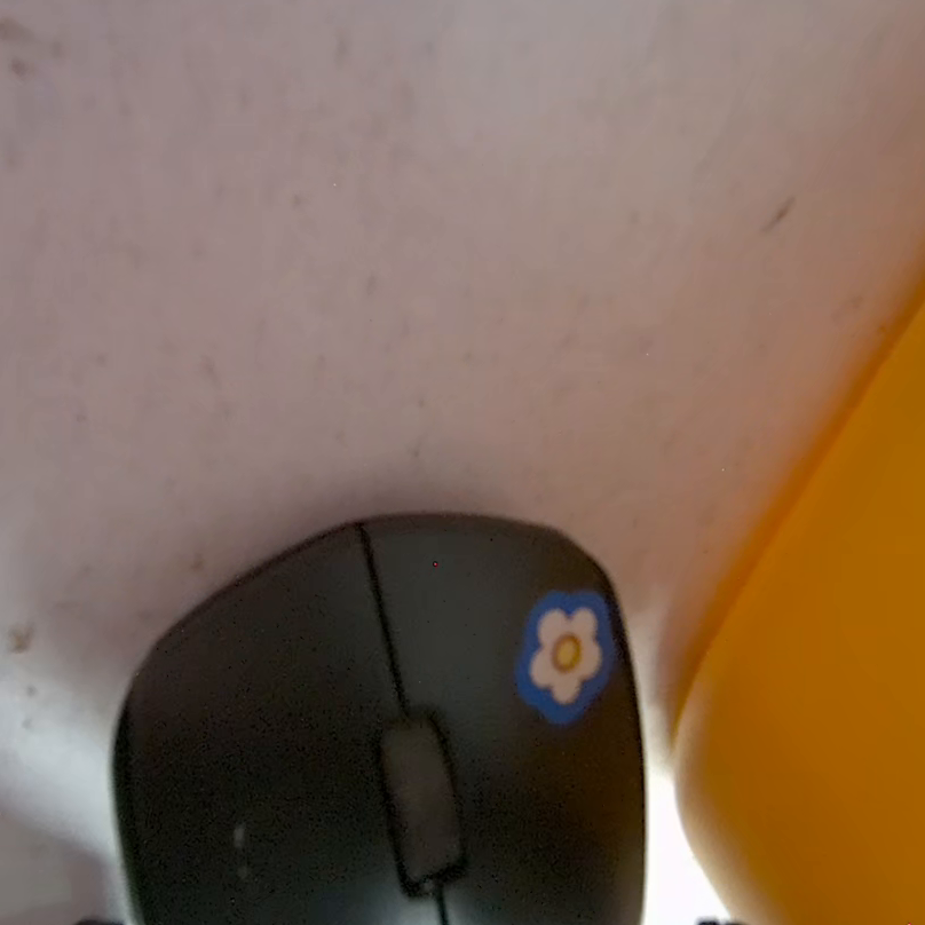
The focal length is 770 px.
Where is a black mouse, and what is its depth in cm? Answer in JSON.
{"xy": [379, 844], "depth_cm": 7.4}
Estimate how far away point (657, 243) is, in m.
0.079
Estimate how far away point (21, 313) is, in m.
0.062
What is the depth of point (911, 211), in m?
0.088
